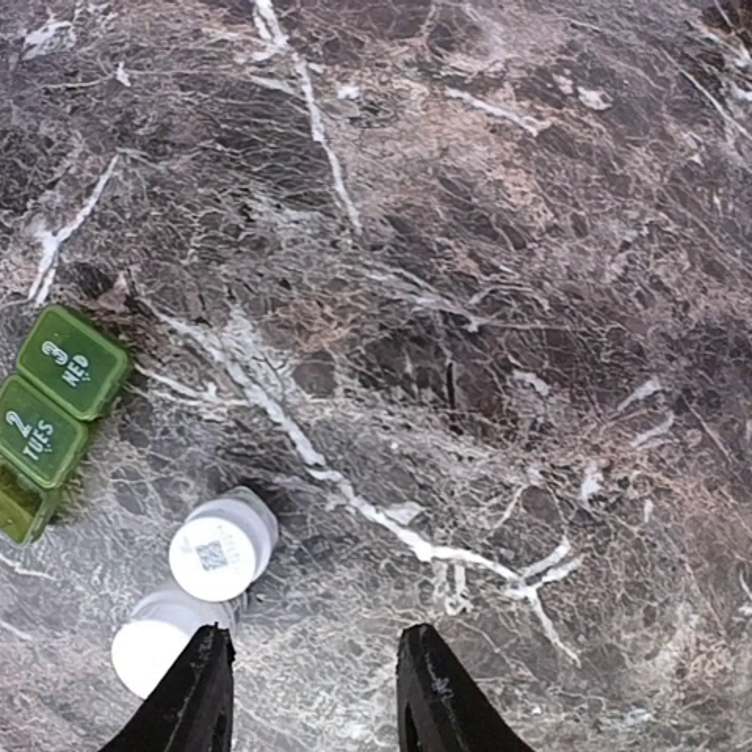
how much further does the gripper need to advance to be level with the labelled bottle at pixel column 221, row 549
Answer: 1.8 inches.
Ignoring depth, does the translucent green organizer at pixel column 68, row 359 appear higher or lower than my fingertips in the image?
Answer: Higher.
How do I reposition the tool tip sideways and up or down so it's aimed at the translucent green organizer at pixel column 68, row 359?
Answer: 3.4 inches left; 0.7 inches up.
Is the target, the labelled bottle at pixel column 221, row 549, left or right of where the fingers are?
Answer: Left.
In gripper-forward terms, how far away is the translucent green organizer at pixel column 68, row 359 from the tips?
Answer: 3.9 inches.
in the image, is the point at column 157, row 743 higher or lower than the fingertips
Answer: Lower.
